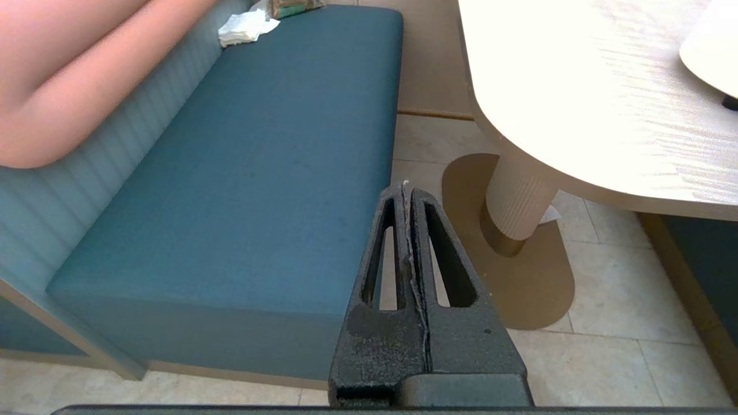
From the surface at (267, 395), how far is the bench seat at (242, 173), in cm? 54.2 cm
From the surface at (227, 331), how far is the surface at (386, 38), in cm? 94.9 cm
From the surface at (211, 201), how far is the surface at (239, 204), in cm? 5.3 cm
